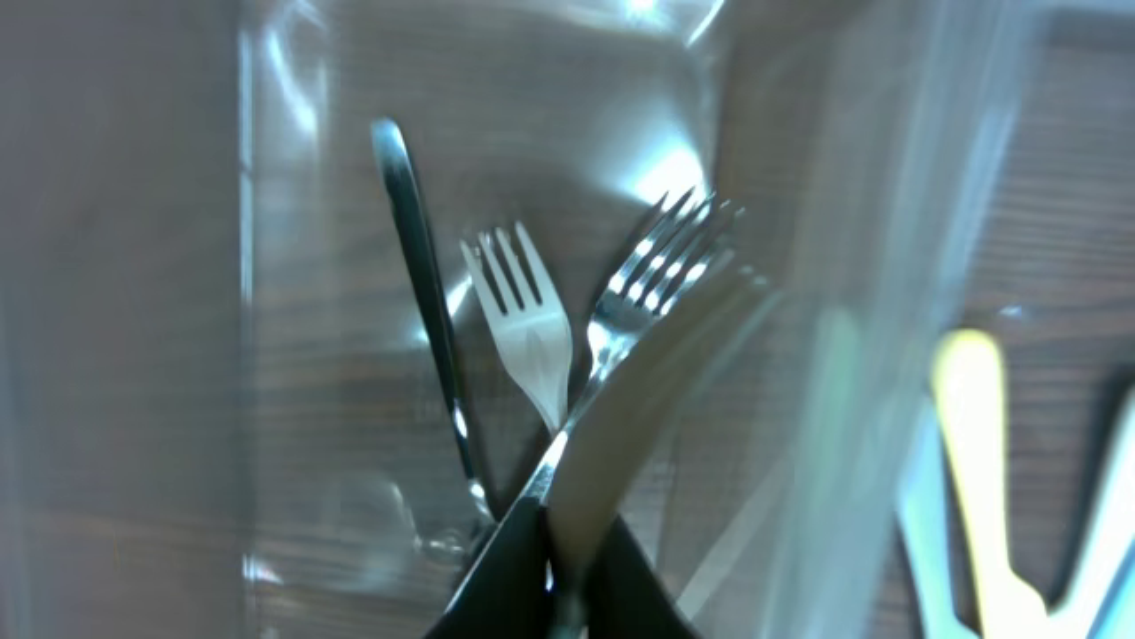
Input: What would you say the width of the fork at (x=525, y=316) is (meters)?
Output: 0.027 metres
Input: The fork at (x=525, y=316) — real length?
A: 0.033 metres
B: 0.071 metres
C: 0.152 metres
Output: B: 0.071 metres
